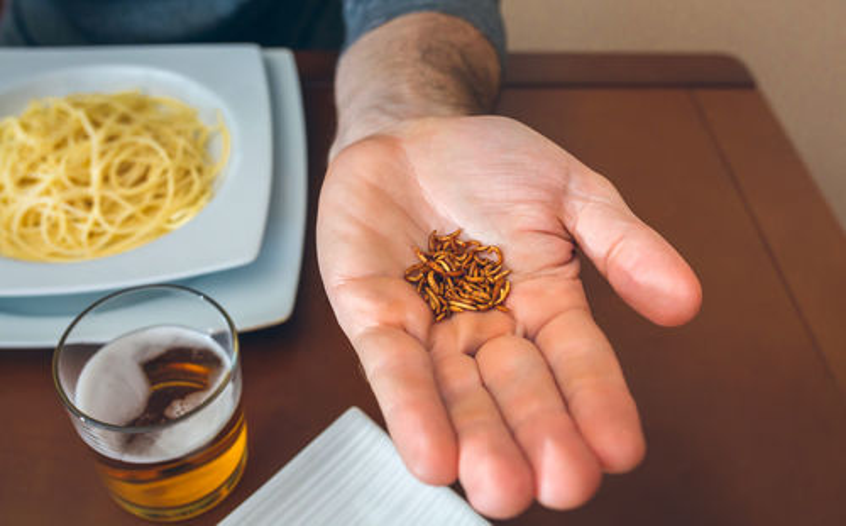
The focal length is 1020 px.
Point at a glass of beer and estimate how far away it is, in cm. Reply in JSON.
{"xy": [156, 398], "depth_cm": 43.6}
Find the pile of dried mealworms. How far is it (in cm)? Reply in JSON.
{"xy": [459, 276], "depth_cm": 43.7}
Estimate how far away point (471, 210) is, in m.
0.46
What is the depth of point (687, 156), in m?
0.62
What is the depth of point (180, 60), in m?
0.65
